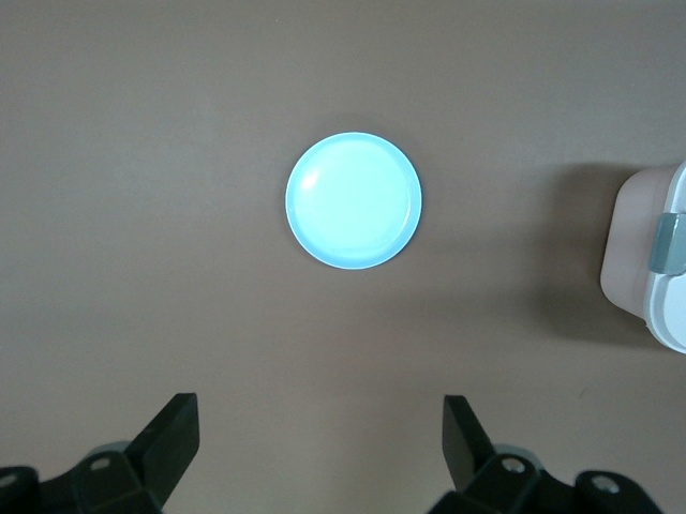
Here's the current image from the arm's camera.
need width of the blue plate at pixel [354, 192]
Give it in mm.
185 millimeters
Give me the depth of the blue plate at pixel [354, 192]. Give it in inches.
22.8 inches
